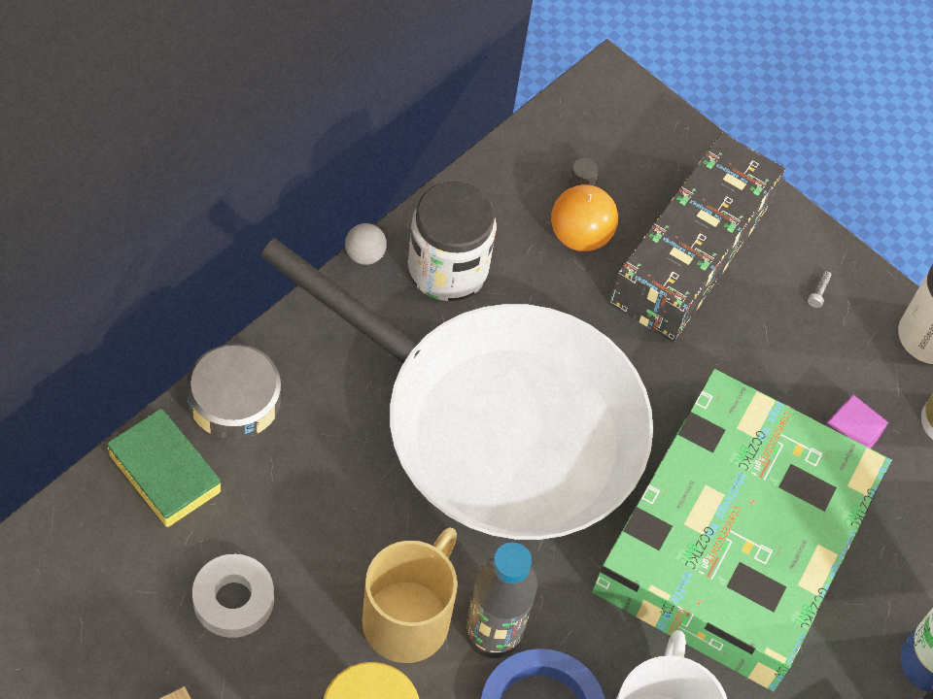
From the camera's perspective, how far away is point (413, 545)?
1.545 metres

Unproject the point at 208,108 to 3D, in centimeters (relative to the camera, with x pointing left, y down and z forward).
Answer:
(23.1, -21.6, 164.0)

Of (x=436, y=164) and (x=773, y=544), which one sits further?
(x=436, y=164)

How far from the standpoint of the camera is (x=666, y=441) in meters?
1.712

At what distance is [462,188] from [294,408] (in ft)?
0.843

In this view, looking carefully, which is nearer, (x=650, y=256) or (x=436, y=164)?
(x=650, y=256)

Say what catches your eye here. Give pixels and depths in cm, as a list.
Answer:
- bolt (818, 293): 179.3 cm
- bottle (501, 602): 149.0 cm

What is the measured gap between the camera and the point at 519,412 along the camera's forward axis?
171.0 cm

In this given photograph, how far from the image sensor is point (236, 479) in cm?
165.7

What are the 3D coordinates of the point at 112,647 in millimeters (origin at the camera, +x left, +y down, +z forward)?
(303, 255, 1570)

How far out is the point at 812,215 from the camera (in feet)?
6.077

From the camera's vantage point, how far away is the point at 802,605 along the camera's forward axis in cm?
157.4

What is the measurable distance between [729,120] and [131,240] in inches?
52.64

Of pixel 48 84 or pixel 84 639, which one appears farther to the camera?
pixel 84 639

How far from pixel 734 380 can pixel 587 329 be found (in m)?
0.145

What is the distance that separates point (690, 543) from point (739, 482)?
0.076 meters

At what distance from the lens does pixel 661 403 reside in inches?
68.16

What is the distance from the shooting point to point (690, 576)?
5.179 feet
